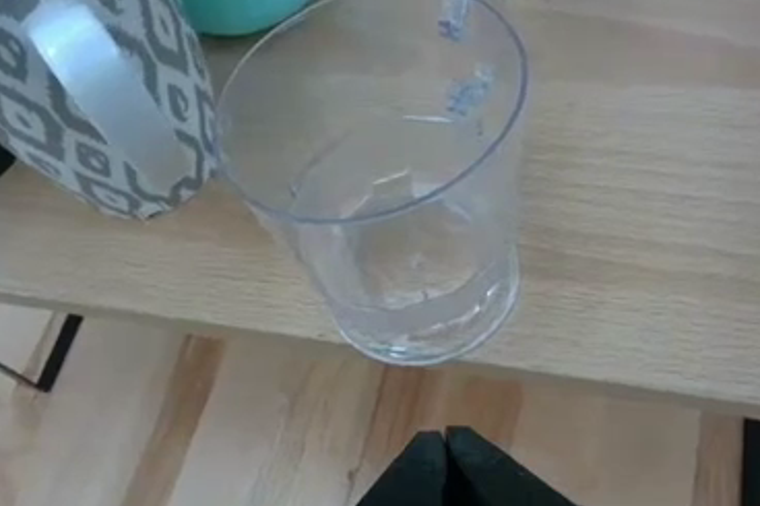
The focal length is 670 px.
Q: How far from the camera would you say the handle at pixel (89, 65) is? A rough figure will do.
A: 17 cm
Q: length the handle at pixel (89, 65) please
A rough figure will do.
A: 7 cm
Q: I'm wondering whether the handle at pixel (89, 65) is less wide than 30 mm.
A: Yes
